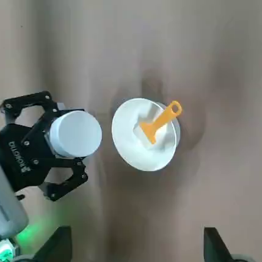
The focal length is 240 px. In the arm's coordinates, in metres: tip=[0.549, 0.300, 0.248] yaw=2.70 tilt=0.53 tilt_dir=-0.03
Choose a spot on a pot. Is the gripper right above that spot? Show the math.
Pot: pixel (76, 134)
Where the gripper would land: (223, 138)
Gap right in the image ≈ -0.129 m
Gap up in the image ≈ 0.031 m
Image right, in the arm's axes = (cos(yaw), sin(yaw)) = (cos(2.70), sin(2.70)) = (-0.904, 0.427)
Image up, in the arm's axes = (-sin(yaw), cos(yaw)) = (-0.427, -0.904)
Move = gap right × image right + gap up × image up = -0.129 × (-0.904, 0.427) + 0.031 × (-0.427, -0.904) = (0.103, -0.083) m
Goal = tip + move = (0.549, 0.300) + (0.103, -0.083) = (0.652, 0.217) m
Distance to move = √(0.103² + (-0.083)²) = 0.132 m
Lined up (within 0.02 m)? 0.132 ≥ 0.02, so no
